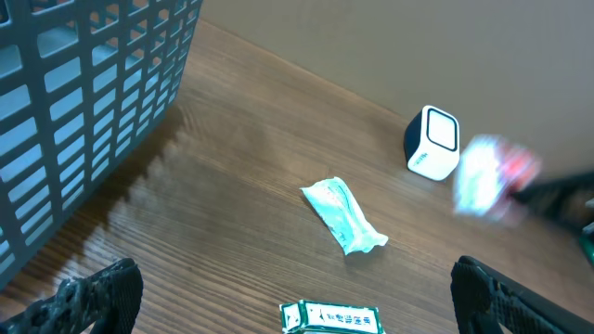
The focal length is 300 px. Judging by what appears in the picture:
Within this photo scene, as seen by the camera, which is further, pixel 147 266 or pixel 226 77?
pixel 226 77

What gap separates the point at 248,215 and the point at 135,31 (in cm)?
23.1

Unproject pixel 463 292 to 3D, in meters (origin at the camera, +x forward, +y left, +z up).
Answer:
(0.086, -0.047, -0.036)

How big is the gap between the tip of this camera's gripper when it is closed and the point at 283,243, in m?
0.29

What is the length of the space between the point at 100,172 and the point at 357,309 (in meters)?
0.30

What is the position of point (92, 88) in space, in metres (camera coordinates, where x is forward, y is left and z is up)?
(0.209, 0.144, 0.056)

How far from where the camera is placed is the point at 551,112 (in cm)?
64.9

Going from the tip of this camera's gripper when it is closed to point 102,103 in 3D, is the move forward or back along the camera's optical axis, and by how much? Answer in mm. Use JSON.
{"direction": "forward", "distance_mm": 141}

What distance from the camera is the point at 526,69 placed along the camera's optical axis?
60.0cm

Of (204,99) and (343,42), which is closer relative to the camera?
(204,99)

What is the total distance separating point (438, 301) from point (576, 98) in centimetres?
54.8

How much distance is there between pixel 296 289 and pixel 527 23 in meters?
0.62

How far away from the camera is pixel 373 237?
1.315ft

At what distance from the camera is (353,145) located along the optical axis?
570 millimetres

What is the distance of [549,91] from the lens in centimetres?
62.0

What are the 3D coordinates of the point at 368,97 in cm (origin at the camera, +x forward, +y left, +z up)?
(71.0, -16.4, 16.5)

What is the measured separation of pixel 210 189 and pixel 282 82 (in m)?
0.32

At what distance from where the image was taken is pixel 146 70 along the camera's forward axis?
28.3 cm

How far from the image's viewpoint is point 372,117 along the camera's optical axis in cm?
66.5

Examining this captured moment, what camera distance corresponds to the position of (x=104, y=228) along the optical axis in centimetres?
30.4

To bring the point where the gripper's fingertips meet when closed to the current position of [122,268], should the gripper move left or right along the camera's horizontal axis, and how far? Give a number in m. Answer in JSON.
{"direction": "left", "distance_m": 0.048}

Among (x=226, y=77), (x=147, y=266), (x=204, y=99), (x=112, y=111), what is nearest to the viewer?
(x=112, y=111)

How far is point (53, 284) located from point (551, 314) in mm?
338

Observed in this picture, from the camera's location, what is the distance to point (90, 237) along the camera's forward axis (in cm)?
29.4

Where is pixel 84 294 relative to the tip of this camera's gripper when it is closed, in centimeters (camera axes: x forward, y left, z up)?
(-2.5, 4.9, 0.4)

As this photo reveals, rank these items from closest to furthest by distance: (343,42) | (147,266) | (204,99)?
1. (147,266)
2. (204,99)
3. (343,42)

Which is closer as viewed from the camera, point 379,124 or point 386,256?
point 386,256
